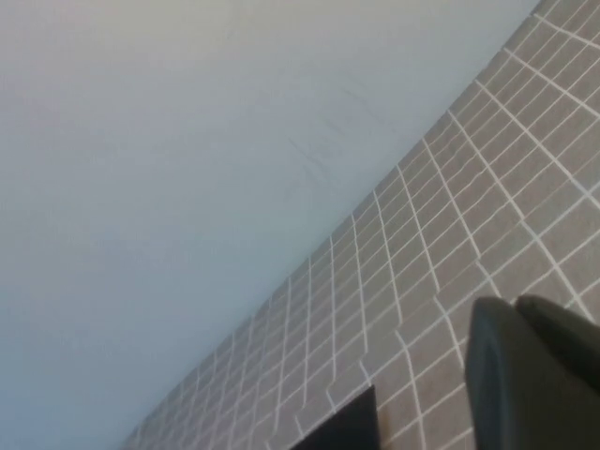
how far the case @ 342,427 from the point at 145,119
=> About 54.3 cm.
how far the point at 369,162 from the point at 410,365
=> About 41.2 cm.
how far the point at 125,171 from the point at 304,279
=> About 31.9 cm.
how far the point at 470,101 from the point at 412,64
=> About 9.6 cm.
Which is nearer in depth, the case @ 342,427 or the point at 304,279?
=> The case @ 342,427.
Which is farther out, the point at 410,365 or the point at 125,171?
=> The point at 125,171.
